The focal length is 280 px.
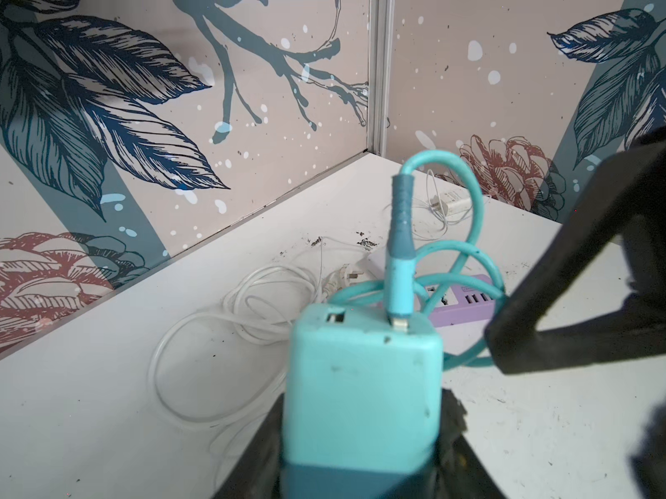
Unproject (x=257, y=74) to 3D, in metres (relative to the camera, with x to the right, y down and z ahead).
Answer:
(-0.132, -0.290, 0.503)

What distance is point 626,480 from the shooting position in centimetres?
23.7

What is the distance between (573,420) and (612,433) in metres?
0.034

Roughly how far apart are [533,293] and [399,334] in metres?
0.046

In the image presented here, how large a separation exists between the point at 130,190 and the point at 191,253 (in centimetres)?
12.1

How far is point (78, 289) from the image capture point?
44.0 cm

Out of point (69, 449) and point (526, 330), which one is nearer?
point (526, 330)

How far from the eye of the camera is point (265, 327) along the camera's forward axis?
37.4 centimetres

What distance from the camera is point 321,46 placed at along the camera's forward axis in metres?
0.565

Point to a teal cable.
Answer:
(398,225)

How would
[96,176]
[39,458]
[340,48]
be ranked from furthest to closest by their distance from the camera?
[340,48], [96,176], [39,458]

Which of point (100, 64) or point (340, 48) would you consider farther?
point (340, 48)

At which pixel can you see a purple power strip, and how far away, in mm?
[467, 302], 349 mm

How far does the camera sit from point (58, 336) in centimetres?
39.2

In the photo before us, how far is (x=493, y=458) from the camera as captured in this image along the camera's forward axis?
10.19 inches

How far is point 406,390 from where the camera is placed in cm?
6.8

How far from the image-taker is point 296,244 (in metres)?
0.495

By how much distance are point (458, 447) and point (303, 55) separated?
63.2 centimetres

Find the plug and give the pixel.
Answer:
(359, 379)

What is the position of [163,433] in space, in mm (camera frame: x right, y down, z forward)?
(-168, 172, 299)
